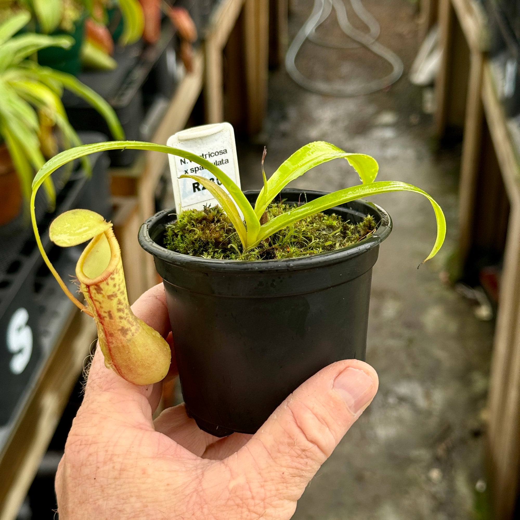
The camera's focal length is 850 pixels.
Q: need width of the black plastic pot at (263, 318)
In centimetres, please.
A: 10.3 cm
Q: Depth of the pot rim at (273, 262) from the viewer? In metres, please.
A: 0.320 m
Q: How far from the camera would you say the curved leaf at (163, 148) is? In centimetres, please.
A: 31.8 cm
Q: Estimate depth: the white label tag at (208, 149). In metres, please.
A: 0.366 m
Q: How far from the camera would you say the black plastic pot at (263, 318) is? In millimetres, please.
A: 337 mm
